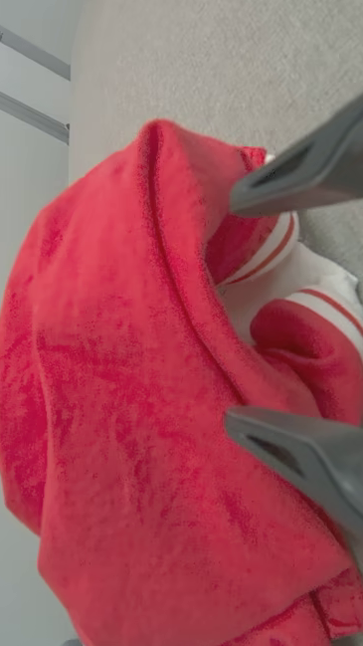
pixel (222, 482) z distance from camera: 140 mm
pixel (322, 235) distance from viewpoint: 179 mm
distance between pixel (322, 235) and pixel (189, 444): 93 mm
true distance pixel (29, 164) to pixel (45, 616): 855 mm
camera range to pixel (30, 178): 1031 mm
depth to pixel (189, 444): 140 mm
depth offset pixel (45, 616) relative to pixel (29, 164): -502 mm
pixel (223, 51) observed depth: 279 mm
